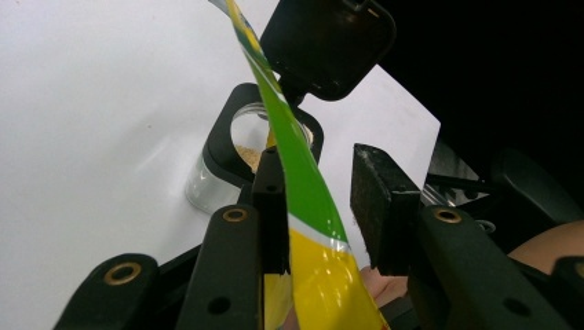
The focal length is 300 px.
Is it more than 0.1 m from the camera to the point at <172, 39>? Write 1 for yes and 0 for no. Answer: 1
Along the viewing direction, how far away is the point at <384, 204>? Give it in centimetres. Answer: Looks like 7.8 cm.
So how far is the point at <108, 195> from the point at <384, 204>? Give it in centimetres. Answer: Close to 20.6 cm.
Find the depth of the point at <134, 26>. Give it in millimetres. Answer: Approximately 282 mm.
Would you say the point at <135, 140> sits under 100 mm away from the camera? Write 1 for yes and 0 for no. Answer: 0
